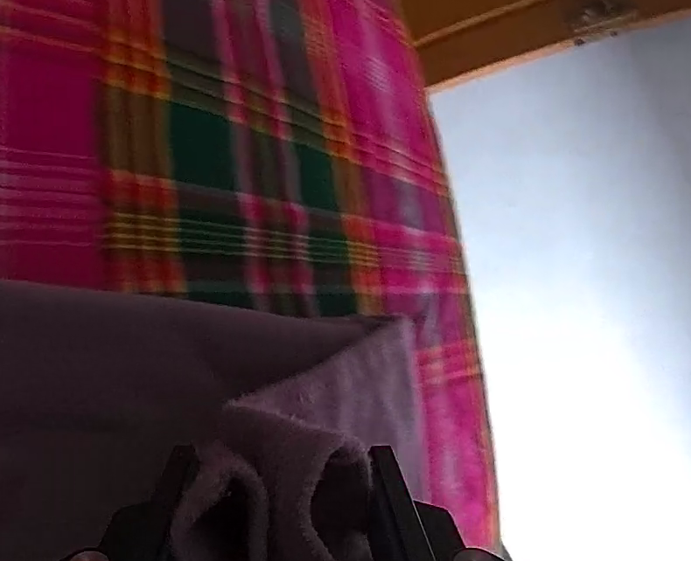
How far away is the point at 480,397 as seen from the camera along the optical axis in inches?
15.17

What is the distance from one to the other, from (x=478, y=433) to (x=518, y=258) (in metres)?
1.16

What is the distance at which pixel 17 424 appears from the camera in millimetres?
105

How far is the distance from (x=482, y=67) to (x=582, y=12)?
0.30 meters

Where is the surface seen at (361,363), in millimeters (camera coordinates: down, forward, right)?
(33, 213, 7)

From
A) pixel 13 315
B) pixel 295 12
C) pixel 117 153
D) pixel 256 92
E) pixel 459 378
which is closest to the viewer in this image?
pixel 13 315

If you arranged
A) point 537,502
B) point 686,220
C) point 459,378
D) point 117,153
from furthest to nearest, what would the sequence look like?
point 537,502, point 686,220, point 459,378, point 117,153

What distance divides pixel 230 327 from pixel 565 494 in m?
1.50

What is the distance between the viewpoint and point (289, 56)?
0.26m

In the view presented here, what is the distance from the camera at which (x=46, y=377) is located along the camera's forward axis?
11.3 centimetres

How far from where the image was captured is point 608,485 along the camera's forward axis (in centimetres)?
129.8

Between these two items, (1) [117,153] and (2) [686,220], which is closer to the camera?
(1) [117,153]

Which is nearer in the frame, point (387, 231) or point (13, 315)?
point (13, 315)

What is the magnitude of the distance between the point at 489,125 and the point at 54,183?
1491 millimetres

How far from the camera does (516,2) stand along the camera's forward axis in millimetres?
1191

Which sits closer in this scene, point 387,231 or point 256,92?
point 256,92

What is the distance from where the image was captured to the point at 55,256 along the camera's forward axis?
0.14 m

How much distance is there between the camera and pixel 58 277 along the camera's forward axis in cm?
13.4

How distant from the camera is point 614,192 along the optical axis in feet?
4.23

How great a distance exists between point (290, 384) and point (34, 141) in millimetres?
111

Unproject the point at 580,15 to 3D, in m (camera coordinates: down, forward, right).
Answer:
(-0.646, 1.099, 0.579)

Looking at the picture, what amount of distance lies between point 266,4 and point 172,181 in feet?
0.44

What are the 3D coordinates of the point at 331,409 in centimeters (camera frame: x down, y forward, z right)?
(4.6, 18.7, -0.5)
